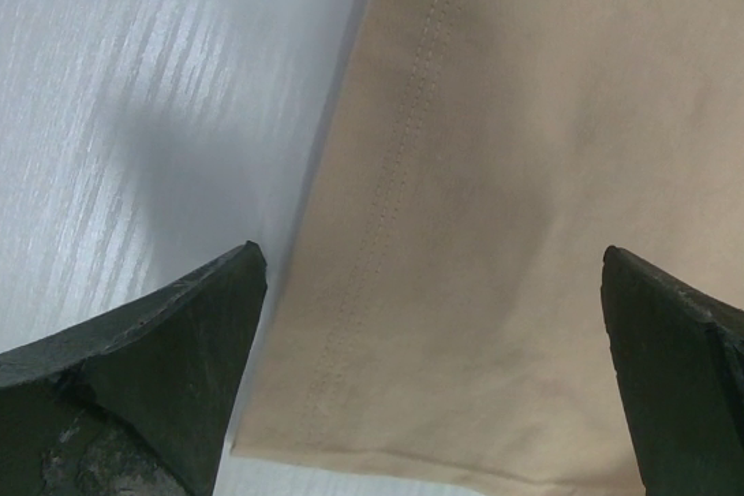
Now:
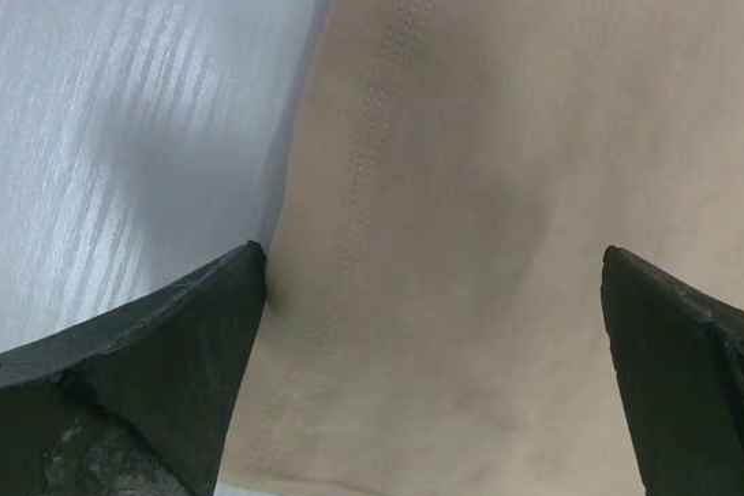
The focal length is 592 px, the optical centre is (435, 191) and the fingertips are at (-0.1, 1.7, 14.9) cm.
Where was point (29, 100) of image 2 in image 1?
[36, 101]
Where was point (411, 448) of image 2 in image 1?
[454, 407]
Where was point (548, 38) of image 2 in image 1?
out of view
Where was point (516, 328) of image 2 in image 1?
[559, 292]
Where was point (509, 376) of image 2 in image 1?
[554, 338]
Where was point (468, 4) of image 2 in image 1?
out of view
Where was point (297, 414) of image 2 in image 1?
[340, 388]
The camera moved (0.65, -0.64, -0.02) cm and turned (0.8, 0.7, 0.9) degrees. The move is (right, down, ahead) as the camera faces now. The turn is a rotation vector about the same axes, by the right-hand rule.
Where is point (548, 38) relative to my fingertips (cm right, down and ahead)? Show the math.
Same point in image 1: out of view, so can't triangulate
Estimated depth ≈ 16.3 cm
Right of the camera = (x - centre x) × depth / focal length = (548 - 435) × 16.3 / 592 = 3.1 cm
Down from the camera = (y - centre y) × depth / focal length = (38 - 191) × 16.3 / 592 = -4.2 cm
From the fingertips = (right, down, depth) - fingertips = (3.1, -4.2, 16.3) - (-0.1, 1.7, 14.9) = (3.2, -5.9, 1.4) cm
Between the fingers? no
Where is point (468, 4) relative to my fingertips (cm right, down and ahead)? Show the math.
Same point in image 1: out of view, so can't triangulate
Estimated depth ≈ 15.5 cm
Right of the camera = (x - centre x) × depth / focal length = (468 - 435) × 15.5 / 592 = 0.9 cm
Down from the camera = (y - centre y) × depth / focal length = (4 - 191) × 15.5 / 592 = -4.9 cm
From the fingertips = (right, down, depth) - fingertips = (0.9, -4.9, 15.5) - (-0.1, 1.7, 14.9) = (1.0, -6.6, 0.6) cm
Between the fingers? no
